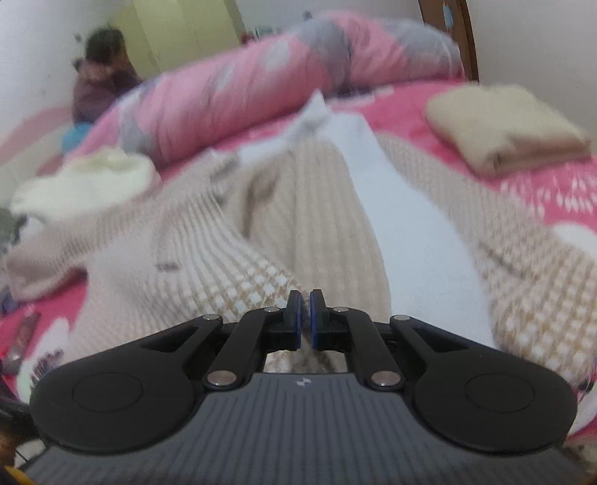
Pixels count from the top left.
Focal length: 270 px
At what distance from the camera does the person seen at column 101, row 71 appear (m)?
approximately 0.782 m
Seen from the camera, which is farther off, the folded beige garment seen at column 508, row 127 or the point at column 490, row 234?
the folded beige garment seen at column 508, row 127
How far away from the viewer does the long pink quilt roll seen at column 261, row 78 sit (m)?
approximately 0.666 m
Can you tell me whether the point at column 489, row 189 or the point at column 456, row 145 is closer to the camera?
the point at column 489, row 189
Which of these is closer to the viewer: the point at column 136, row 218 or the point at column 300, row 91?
the point at column 136, row 218
